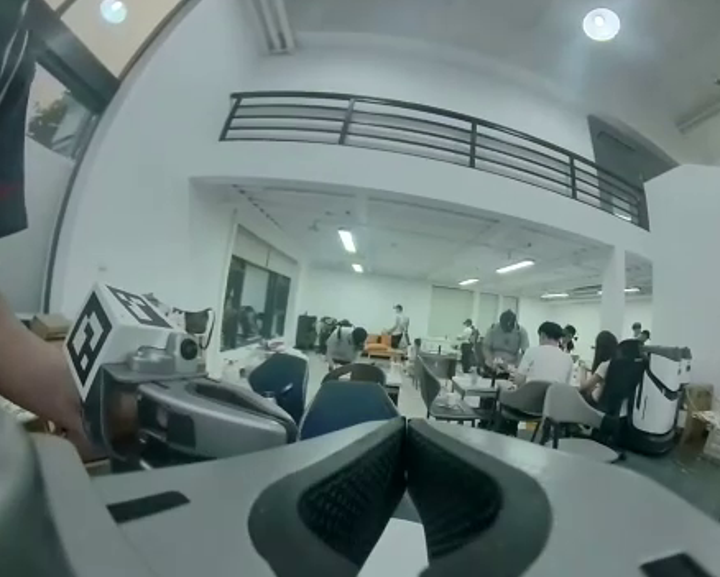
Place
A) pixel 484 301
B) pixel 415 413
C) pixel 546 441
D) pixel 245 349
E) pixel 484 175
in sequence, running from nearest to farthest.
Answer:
pixel 546 441 → pixel 484 175 → pixel 415 413 → pixel 245 349 → pixel 484 301

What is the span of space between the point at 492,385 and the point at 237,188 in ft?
14.93

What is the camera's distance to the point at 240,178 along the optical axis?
2.78 m

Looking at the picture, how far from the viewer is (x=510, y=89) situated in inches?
123.57

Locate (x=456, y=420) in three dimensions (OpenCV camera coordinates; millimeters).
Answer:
(756, 1083, 1777)

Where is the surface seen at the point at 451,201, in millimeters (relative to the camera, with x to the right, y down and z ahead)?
(1001, -996, 2591)

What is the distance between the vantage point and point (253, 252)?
5215 mm

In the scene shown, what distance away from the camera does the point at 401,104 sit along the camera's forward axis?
288.9cm

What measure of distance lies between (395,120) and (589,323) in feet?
27.31

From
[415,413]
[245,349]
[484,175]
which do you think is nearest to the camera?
[484,175]

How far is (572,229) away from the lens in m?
2.50

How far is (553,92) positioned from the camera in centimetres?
298.9

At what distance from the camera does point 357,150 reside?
8.773ft

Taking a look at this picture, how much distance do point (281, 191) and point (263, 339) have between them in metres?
3.93

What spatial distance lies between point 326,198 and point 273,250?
2.98 metres

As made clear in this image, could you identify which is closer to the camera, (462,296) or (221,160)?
(221,160)

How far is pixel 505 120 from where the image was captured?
306.5 cm

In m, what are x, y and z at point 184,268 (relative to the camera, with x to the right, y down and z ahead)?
(-2.307, -0.266, 3.036)

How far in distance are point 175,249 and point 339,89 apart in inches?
122.44

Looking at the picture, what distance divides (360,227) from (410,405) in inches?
124.22

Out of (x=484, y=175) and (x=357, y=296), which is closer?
(x=484, y=175)

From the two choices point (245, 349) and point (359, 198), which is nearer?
point (359, 198)

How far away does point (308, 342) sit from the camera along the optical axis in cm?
732.4
